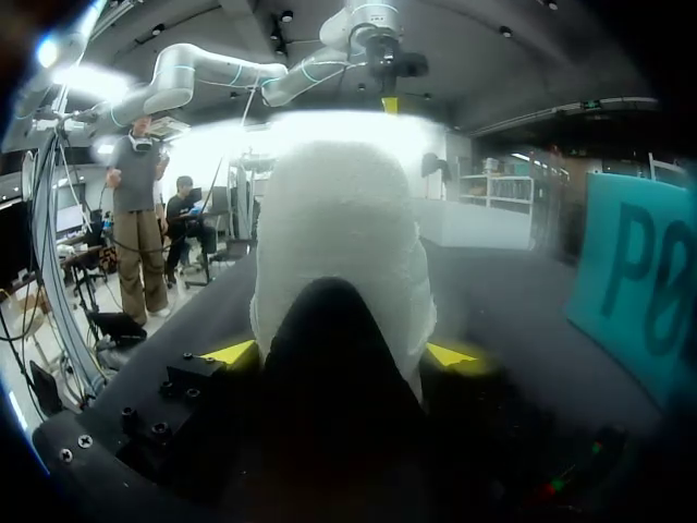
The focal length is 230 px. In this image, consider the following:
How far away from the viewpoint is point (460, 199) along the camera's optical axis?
4.702 m

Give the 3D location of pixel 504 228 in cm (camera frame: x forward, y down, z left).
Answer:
(46.0, -9.0, -40.6)

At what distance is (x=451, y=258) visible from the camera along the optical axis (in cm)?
37.0

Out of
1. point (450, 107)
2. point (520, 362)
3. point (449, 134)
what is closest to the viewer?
point (520, 362)

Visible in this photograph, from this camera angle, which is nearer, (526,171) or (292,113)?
(526,171)

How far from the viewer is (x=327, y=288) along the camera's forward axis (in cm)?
8.2

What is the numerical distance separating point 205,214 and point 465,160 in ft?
17.448

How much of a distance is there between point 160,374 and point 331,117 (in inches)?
189.94

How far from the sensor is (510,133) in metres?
3.157

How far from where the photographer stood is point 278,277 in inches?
3.43

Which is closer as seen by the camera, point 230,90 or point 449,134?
point 230,90

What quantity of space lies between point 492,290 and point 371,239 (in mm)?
235

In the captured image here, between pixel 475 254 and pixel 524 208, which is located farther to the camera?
pixel 524 208

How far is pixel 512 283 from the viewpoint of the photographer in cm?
25.3

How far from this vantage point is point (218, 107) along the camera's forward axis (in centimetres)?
324.3

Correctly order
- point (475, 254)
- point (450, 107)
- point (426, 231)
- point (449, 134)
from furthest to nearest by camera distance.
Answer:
point (449, 134)
point (450, 107)
point (426, 231)
point (475, 254)

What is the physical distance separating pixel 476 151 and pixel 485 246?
542.6cm

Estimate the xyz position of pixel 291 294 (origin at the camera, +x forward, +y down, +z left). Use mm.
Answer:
(86, 12, 19)

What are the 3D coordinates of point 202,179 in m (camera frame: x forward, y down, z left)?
(3.609, -1.633, 2.662)

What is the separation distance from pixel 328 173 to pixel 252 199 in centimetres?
224.7

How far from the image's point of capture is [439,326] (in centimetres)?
17.1

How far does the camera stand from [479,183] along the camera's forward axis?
3.975 meters

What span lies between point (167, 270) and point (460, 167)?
5.782m
